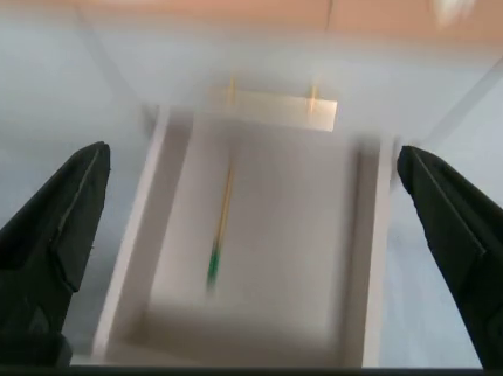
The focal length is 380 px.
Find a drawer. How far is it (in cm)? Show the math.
Location: (289, 311)
Edge pixels: (124, 235), (383, 256)
Size in the image = sqrt((383 - 124)^2 + (256 - 235)^2) = 260 px
True size: about 37.5 cm
Distance from the camera = focal length * true size / size in the image = 380 * 37.5 / 260 = 54.8 cm
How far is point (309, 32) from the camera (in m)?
0.307
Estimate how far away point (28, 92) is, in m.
0.514
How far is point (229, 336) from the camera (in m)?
0.605
